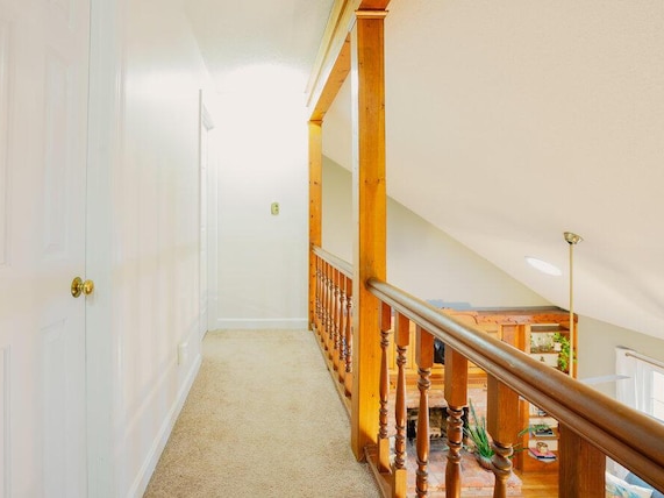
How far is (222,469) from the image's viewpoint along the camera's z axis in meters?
1.99

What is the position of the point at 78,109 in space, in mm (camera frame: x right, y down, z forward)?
(-778, -427, 1338)

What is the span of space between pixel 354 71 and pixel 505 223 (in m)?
2.65

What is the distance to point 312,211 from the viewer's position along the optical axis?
15.3ft

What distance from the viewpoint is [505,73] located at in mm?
2264

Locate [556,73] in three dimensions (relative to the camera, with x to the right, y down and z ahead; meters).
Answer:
(1.03, -0.80, 2.06)

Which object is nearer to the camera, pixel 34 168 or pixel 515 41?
pixel 34 168

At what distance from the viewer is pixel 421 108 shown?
3.10m

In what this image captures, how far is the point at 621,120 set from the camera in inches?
81.1

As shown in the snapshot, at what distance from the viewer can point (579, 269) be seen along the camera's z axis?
4243mm

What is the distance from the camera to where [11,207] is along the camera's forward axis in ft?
3.32

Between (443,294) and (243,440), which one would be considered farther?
(443,294)

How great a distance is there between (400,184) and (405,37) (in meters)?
2.65

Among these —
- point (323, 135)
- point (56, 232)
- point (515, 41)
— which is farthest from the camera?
point (323, 135)

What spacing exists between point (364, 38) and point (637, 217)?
1.98 metres

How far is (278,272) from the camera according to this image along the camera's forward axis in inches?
186

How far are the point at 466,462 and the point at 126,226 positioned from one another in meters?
5.11

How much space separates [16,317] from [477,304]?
22.1 feet

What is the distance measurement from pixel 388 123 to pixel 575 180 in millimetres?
1503

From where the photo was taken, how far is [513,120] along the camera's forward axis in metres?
2.57

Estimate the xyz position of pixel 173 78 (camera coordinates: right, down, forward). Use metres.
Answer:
(-0.90, -0.97, 2.49)

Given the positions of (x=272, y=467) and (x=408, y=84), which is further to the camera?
(x=408, y=84)

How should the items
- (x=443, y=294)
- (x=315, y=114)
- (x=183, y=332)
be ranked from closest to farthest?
(x=183, y=332), (x=315, y=114), (x=443, y=294)
